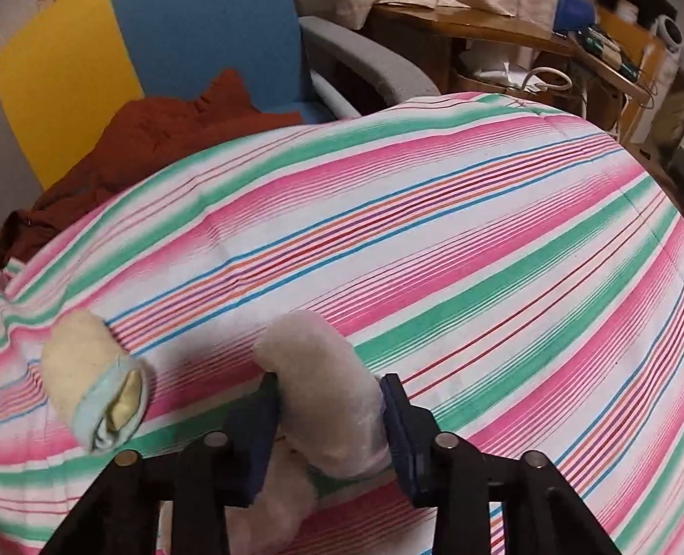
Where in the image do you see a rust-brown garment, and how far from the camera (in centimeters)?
(131, 145), 20.5 centimeters

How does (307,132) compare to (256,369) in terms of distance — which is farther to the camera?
(307,132)

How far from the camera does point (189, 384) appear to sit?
0.437 ft

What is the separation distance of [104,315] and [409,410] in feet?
0.61

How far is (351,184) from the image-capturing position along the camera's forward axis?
0.19m

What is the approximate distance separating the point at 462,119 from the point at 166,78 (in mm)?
624

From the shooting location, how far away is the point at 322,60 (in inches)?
24.62

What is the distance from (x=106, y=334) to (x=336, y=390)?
129 mm

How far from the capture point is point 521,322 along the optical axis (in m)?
0.14

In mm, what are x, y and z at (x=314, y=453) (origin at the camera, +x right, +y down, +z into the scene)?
(-10, 66, 101)

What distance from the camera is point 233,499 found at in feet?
0.19

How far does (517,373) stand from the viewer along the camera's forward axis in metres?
0.12

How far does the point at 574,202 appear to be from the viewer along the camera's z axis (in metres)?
0.18

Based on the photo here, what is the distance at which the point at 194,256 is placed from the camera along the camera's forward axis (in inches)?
6.68

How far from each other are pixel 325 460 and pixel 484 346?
89mm

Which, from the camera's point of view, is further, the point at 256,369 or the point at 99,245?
the point at 99,245

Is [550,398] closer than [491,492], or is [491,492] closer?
[491,492]

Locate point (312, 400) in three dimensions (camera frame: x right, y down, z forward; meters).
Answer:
(-0.010, 0.045, 0.105)
